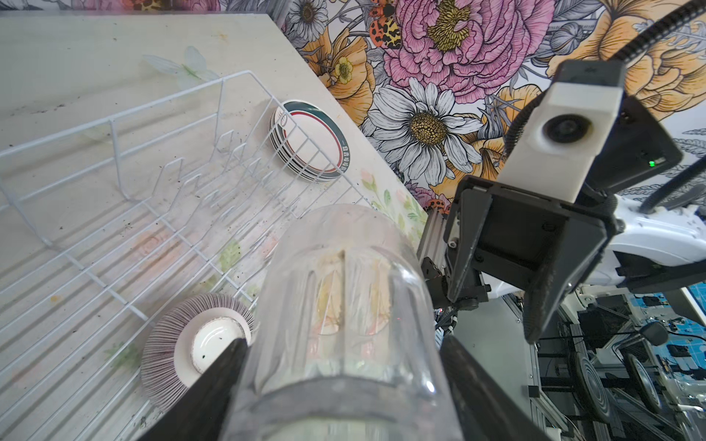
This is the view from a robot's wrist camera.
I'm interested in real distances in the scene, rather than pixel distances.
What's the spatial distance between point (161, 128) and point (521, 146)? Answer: 17.7 in or so.
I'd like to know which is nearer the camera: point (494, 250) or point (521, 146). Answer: Point (521, 146) sits closer.
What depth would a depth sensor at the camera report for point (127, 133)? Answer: About 13.4 in from the camera.
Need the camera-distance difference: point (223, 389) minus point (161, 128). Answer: I'd say -11.7 in.
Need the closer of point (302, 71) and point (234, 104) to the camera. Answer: Looks like point (234, 104).
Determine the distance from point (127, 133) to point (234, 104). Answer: Looks like 7.2 in.
